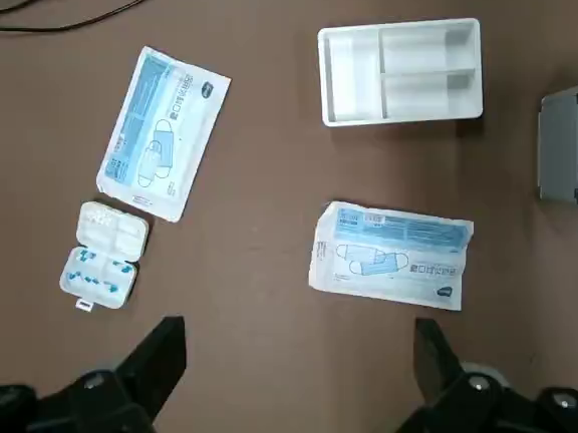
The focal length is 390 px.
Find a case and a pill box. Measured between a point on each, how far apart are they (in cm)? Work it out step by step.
Case: at (574, 174), depth ≈ 50.1 cm
Pill box: at (98, 273), depth ≈ 62.9 cm
Offset across the image ≈ 70.7 cm
Depth offset = 62.9 - 50.1 = 12.8 cm
Straight-line distance = √(offset across the image² + depth offset²) = √(70.7² + 12.8²) = 71.8 cm
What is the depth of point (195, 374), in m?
0.651
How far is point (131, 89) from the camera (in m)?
0.611
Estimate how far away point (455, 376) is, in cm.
10.3
